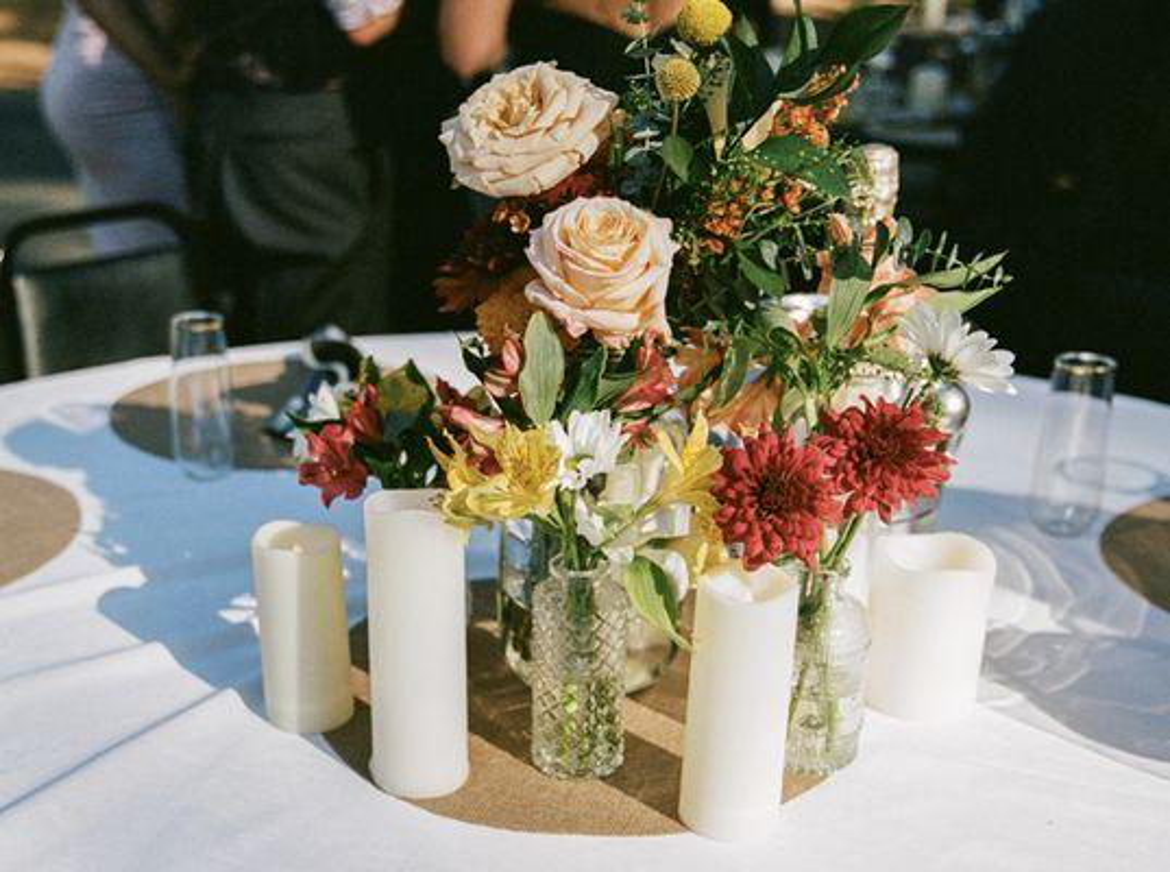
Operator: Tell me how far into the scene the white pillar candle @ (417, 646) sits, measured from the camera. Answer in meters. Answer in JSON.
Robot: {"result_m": 1.180}
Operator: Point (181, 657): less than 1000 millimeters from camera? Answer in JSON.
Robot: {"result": false}
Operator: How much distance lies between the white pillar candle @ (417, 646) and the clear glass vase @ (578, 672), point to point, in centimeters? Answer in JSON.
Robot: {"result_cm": 10.9}
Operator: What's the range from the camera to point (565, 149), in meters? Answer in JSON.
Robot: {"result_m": 1.107}
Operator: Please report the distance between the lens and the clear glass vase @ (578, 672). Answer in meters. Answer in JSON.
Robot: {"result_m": 1.209}
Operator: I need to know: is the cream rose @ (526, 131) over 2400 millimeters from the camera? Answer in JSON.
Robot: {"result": false}
